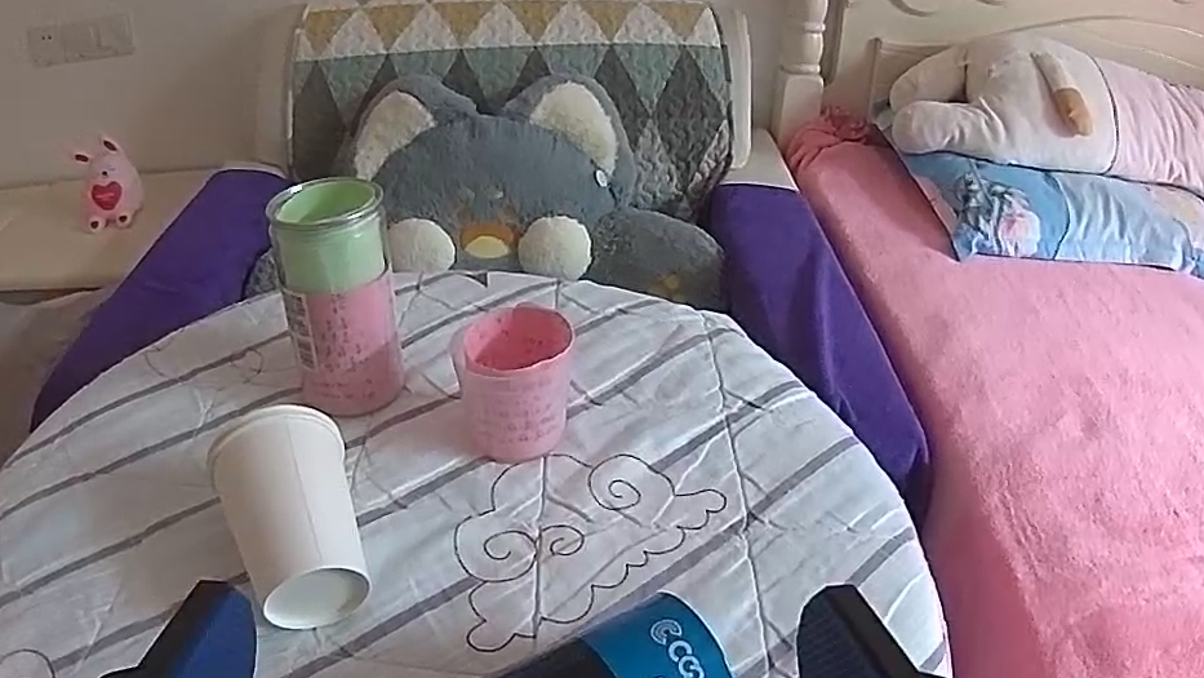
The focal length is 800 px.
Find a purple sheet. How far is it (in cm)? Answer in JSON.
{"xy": [791, 296], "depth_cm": 85.9}
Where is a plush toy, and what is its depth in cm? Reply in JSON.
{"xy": [1021, 97], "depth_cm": 97.4}
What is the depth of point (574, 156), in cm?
104.7
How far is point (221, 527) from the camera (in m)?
0.414
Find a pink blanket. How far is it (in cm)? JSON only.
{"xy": [1092, 406], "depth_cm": 70.3}
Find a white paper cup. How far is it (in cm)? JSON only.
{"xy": [275, 465], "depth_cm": 36.8}
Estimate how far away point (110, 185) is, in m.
1.242
